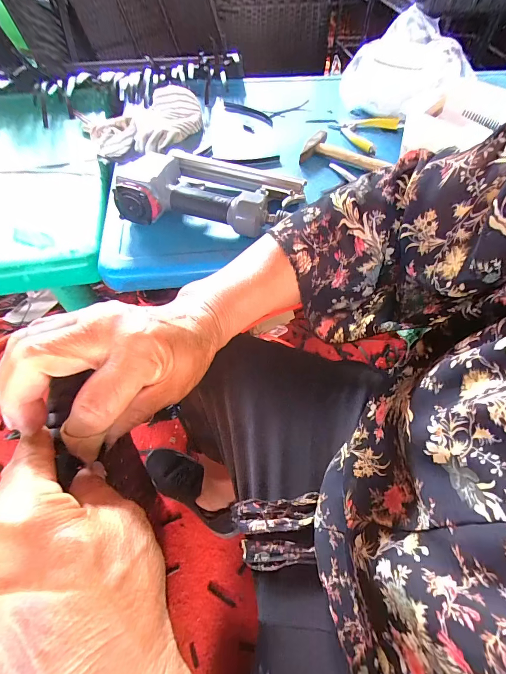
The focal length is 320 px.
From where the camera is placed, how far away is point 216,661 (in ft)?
1.901

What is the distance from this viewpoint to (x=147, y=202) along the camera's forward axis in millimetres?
418

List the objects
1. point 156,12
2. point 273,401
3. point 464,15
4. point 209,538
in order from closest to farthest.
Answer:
point 273,401 → point 209,538 → point 464,15 → point 156,12

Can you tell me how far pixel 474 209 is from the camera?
0.655 feet

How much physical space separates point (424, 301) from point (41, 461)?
0.994 ft

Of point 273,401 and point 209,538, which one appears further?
point 209,538

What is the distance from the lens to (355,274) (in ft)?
0.869

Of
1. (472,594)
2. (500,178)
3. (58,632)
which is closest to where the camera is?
(58,632)

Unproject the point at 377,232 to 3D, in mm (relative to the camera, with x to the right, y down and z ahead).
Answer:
(96, -81, 251)

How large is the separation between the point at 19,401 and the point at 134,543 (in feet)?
0.273

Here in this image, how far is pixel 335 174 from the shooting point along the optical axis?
1.822ft

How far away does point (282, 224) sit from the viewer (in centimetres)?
26.1

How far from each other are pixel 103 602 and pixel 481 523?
16.8 cm

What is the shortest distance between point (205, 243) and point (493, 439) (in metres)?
0.386

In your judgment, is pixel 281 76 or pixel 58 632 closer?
pixel 58 632

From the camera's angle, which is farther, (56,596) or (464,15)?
(464,15)

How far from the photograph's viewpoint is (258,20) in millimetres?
1975

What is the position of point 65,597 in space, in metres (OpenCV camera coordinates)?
(-0.062, 0.086, 0.107)

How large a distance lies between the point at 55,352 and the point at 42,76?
874 mm

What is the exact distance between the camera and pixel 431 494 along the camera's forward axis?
0.619 feet

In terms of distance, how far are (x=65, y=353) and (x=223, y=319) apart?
9.8cm

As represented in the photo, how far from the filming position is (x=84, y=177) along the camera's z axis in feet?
1.875

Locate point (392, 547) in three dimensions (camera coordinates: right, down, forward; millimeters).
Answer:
(86, 129, 199)
